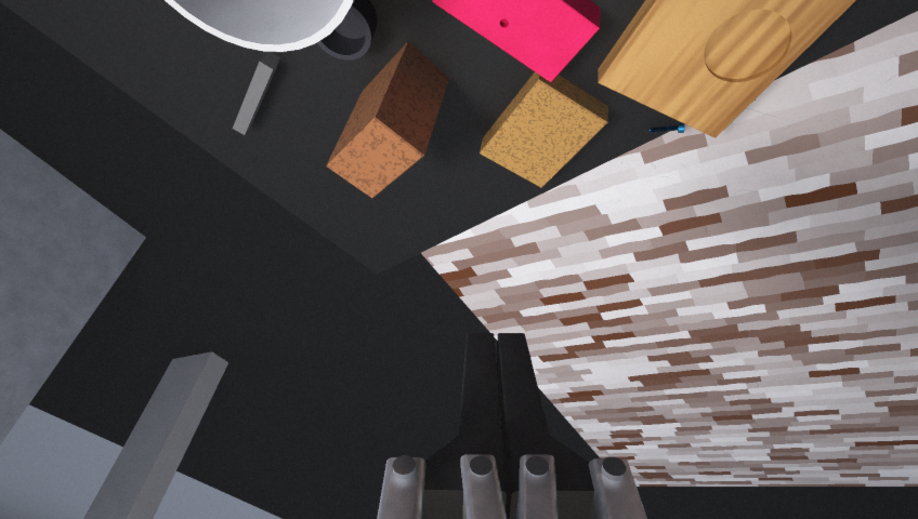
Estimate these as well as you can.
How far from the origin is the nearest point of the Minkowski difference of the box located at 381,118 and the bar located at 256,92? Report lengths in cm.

5

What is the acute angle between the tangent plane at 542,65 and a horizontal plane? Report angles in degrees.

0

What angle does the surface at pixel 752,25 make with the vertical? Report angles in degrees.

90

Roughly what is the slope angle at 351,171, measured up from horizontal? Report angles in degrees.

0

